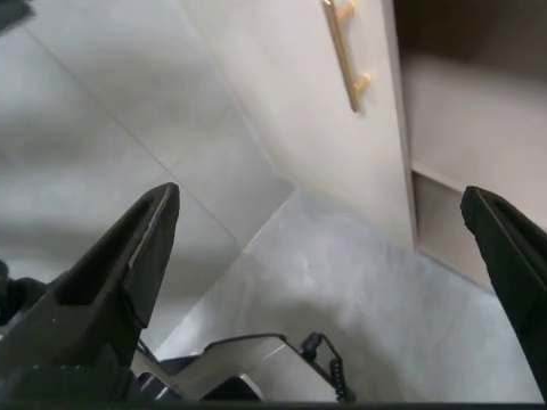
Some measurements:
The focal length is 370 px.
I want to know how far point [186, 330] is from the camera. Measure in cm. Leave out the unit. 105.8
I want to know how far point [335, 238] is from the camera. Measure in cm. Leave out the unit. 101.8
I want to know how far point [116, 18] is from the camera. Measure in cm. Leave out the unit. 60.2
I want to know how far point [327, 245] is from the camera. Measure in cm. Leave out the unit. 101.7
I want to know how far point [360, 327] is from the camera. Measure in cm. Leave out the unit. 87.3
I want to know how far point [353, 83] is from the camera. Measure in cm. Leave out the unit. 45.0
